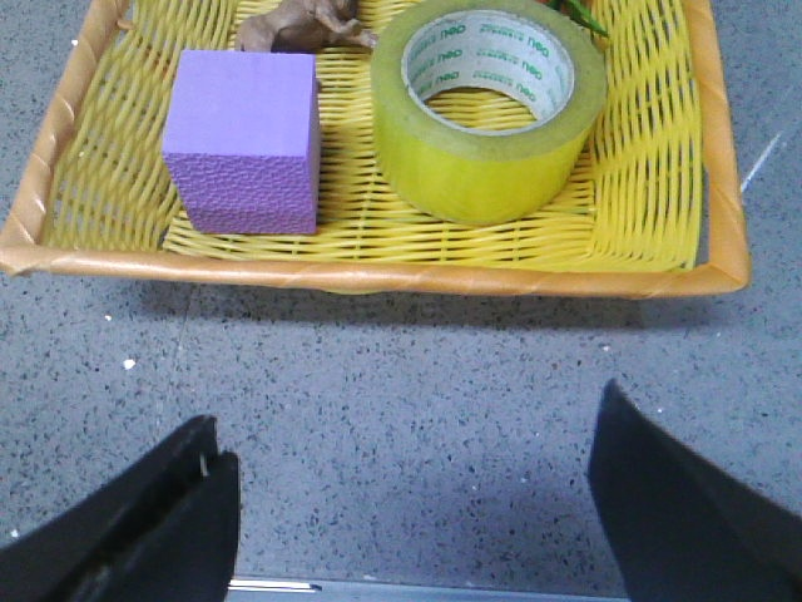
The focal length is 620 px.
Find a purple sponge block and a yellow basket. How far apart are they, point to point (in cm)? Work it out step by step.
Purple sponge block: at (242, 141), depth ≈ 25.5 cm
Yellow basket: at (377, 270), depth ≈ 23.4 cm
Difference in the image plane ≈ 7.8 cm
Depth difference = 25.5 - 23.4 = 2.1 cm
Distance = sqrt(difference in the image plane^2 + depth difference^2) = sqrt(7.8^2 + 2.1^2) = 8.1 cm
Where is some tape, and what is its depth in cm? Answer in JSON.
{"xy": [490, 108], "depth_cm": 35.1}
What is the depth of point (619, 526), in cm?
10.2
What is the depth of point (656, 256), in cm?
26.7
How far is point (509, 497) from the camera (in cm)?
25.8
